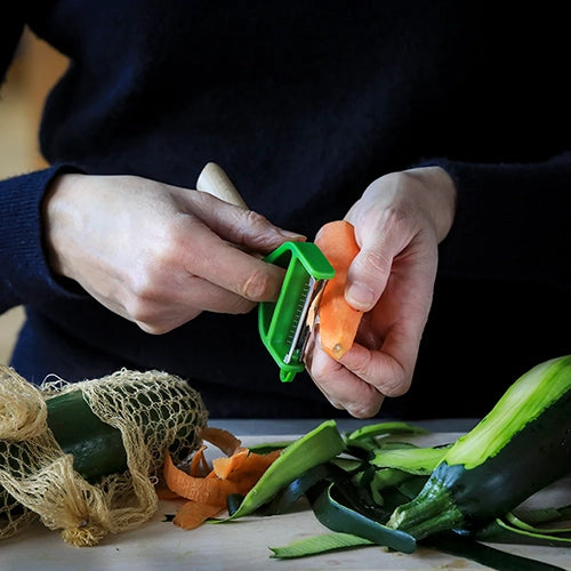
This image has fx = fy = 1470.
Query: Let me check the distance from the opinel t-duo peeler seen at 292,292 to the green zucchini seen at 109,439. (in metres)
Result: About 0.145 m.
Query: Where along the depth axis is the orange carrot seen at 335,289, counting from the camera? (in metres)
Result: About 0.866 m.
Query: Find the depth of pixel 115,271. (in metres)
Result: About 0.909 m.
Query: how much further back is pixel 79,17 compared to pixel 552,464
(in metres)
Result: About 0.275 m.
